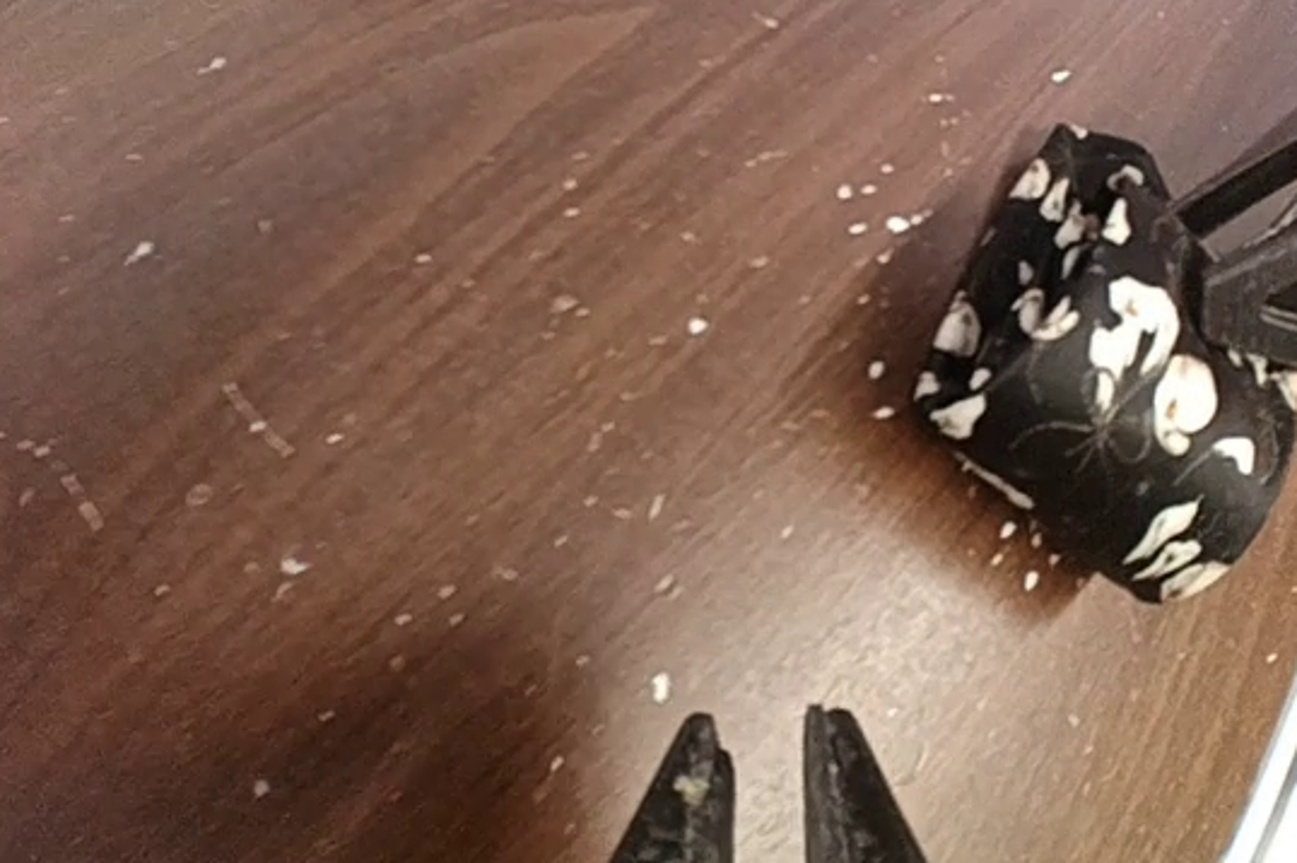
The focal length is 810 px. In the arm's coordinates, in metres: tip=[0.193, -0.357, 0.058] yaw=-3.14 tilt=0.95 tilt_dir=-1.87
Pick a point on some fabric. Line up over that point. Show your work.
Fabric: at (1074, 386)
Going straight down, the gripper lands at: (672, 726)
Error right in the image ≈ 0.059 m
Error up in the image ≈ 0.058 m
Image right, in the arm's axes = (cos(yaw), sin(yaw)) = (cos(-3.14), sin(-3.14)) = (-1.000, -0.002)
Image up, in the arm's axes = (-sin(yaw), cos(yaw)) = (0.002, -1.000)
Move = error right * image right + error up * image up = 0.059 * (-1.000, -0.002) + 0.058 * (0.002, -1.000) = (-0.059, -0.058) m
Target = tip + move = (0.193, -0.357) + (-0.059, -0.058) = (0.134, -0.415) m
Length of the move = sqrt((-0.059)^2 + (-0.058)^2) = 0.083 m
Lined up already (within 0.02 m)? 0.083 >= 0.02, so no
